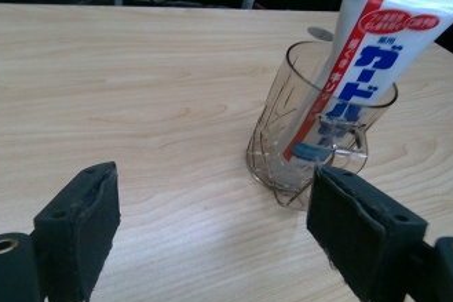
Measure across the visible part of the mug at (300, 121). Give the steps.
Actual span ≈ 8.0 cm
Opposite edges: (264, 103), (367, 154)
Apparent span = √((367 − 264)² + (154 − 103)²) = 115 px
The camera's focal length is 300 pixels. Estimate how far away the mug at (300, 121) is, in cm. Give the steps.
Distance = focal length × actual span ÷ apparent span = 300 × 8.0 ÷ 115 = 20.9 cm
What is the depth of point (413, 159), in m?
0.315
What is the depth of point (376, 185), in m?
0.279
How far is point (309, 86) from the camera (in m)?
0.184
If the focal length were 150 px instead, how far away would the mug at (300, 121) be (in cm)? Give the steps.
Distance = focal length × actual span ÷ apparent span = 150 × 8.0 ÷ 115 = 10.4 cm
